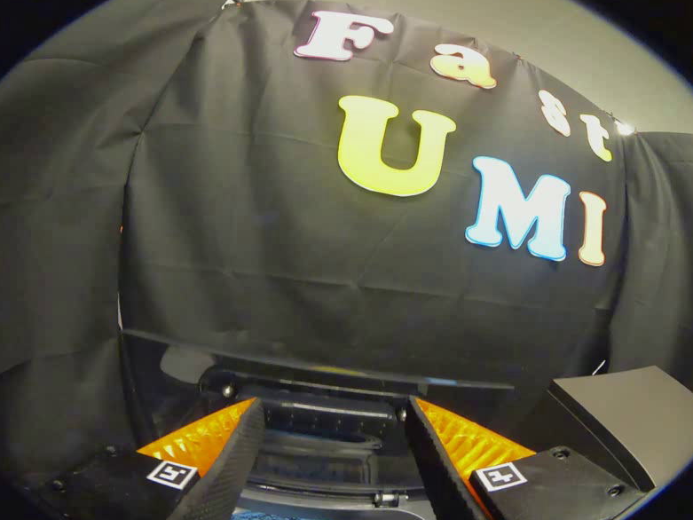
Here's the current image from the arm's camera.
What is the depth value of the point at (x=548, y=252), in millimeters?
755

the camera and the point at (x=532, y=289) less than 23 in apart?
no

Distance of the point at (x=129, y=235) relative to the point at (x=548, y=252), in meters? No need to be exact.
1.14

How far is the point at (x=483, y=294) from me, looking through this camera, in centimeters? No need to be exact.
75

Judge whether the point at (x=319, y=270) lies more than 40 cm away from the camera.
yes

